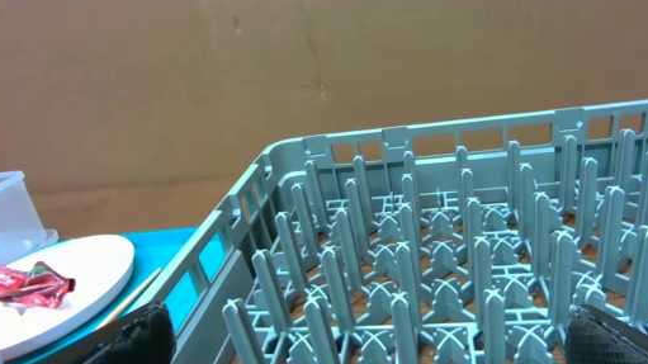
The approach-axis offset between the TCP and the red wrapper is 228 mm.
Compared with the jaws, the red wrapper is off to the left.
